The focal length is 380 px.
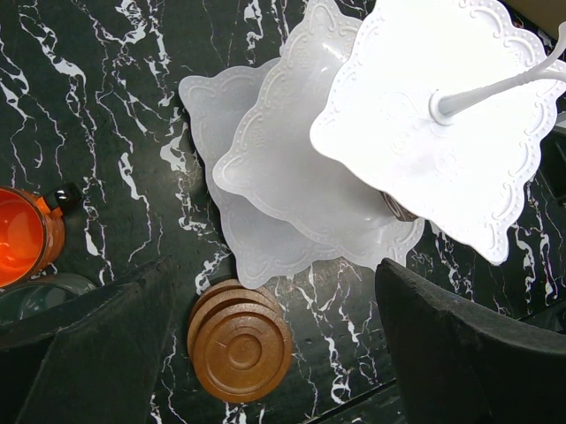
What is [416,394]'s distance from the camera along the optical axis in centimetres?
10.4

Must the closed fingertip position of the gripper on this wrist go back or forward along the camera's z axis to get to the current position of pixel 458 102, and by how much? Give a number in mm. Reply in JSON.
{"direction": "forward", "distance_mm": 74}

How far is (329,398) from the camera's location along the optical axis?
18.93 inches

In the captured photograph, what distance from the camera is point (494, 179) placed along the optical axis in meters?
0.241

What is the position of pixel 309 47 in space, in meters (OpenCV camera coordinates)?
(0.023, -0.144, 0.334)

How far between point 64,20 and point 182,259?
28.4 cm

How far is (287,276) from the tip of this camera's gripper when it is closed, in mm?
325

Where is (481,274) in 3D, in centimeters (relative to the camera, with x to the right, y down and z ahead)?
(29.0, 9.1, 55.6)

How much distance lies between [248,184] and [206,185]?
14.4 centimetres

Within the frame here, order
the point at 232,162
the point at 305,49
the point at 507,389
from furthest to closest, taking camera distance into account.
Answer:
the point at 305,49
the point at 232,162
the point at 507,389

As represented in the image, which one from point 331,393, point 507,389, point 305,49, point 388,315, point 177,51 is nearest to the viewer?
point 507,389

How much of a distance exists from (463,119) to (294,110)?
0.144 m

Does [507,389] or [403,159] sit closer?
[507,389]

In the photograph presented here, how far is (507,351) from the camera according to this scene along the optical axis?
6.3 cm

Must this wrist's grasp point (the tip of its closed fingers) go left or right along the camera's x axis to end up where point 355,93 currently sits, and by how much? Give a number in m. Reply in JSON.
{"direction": "right", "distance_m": 0.042}

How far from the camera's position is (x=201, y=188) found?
1.441ft

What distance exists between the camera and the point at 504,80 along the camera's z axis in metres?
0.201

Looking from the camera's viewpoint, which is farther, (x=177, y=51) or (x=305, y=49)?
(x=177, y=51)

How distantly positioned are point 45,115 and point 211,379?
32.8 cm

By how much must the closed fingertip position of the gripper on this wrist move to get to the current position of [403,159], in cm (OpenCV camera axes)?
(7.2, -4.9, 7.0)

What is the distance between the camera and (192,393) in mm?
431

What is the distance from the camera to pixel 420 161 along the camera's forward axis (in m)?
0.224

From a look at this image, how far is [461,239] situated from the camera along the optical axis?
22.5 centimetres

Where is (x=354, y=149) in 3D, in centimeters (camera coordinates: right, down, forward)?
(3.8, -3.3, 20.5)

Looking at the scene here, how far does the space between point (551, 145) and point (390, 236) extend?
0.545 feet

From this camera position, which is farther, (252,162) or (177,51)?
(177,51)

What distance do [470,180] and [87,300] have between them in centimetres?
22.1
